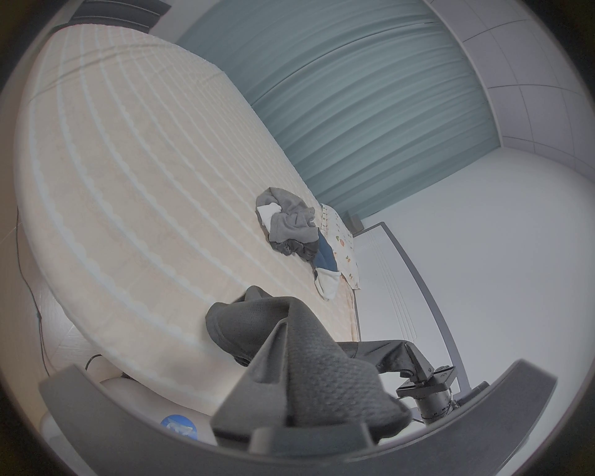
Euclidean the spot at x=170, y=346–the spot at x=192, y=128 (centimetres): 55.7
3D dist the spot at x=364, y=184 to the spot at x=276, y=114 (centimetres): 116.0
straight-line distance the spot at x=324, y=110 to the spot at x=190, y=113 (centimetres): 134.9
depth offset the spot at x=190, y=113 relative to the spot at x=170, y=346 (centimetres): 22.9
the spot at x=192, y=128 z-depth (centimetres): 38.3
